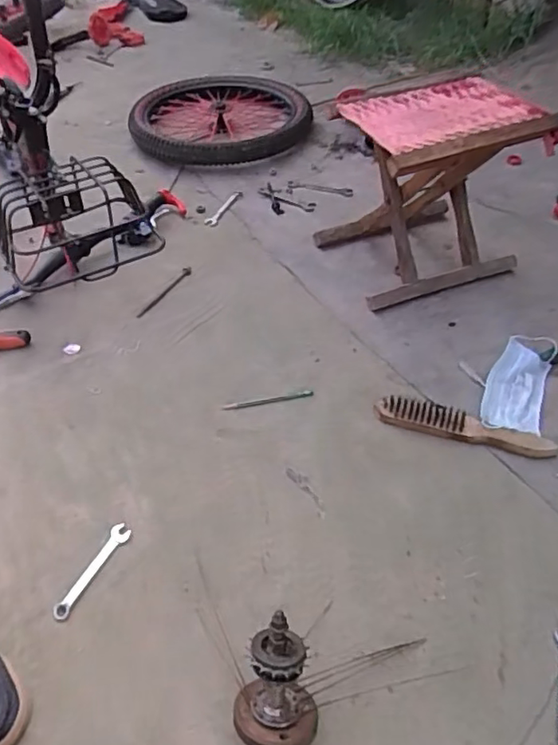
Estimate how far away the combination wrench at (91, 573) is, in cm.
76.9
